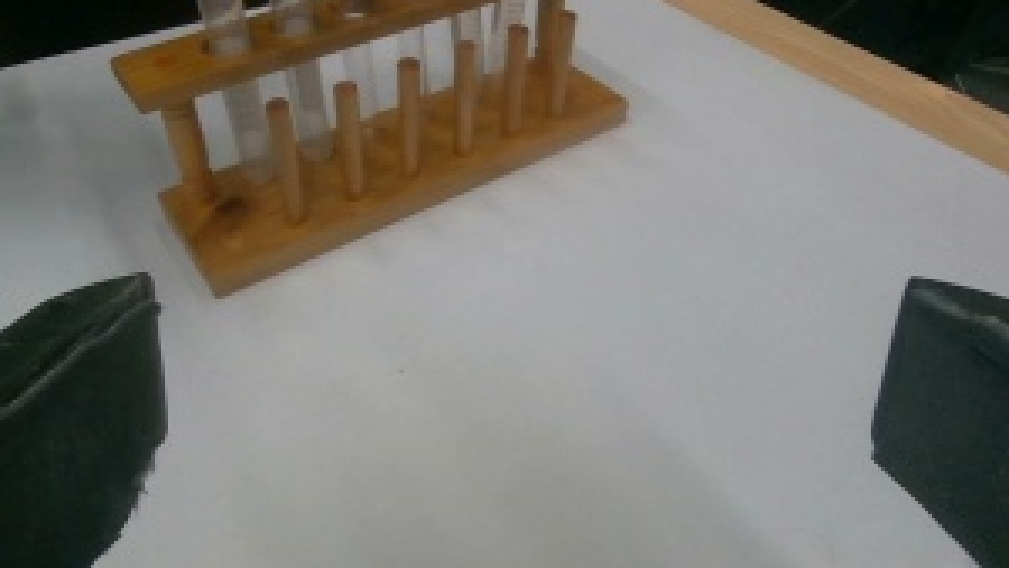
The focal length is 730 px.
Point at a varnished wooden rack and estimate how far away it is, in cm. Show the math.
Pixel: (472, 132)
Edges: (180, 172), (569, 42)
Size in the image = √((569 - 180)² + (172 - 42)²) = 410 px
Real size ≈ 19.4 cm
Distance from the camera = focal length · real size / size in the image = 730 · 19.4 / 410 = 34.5 cm
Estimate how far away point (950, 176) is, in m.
0.37
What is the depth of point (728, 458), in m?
0.25
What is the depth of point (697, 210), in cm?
35.3
